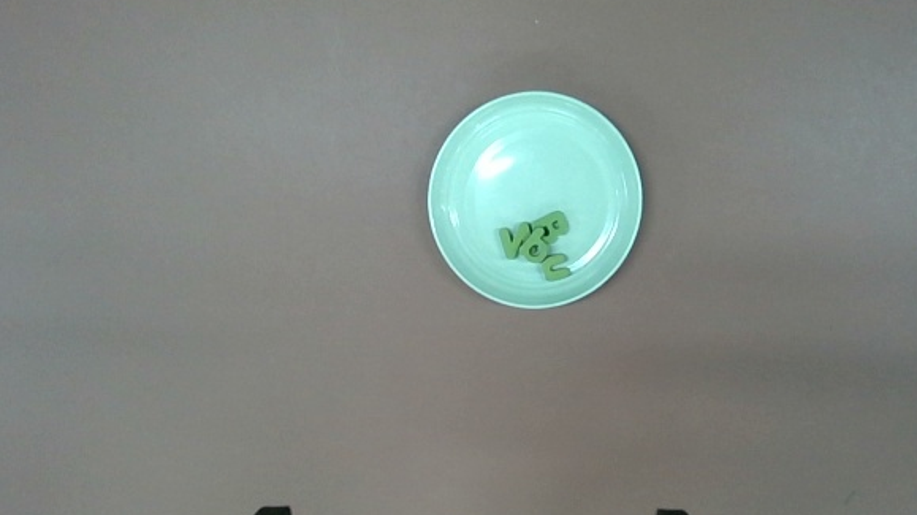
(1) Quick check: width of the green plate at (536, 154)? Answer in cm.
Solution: 19.8 cm
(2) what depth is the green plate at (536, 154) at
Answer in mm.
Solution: 583 mm
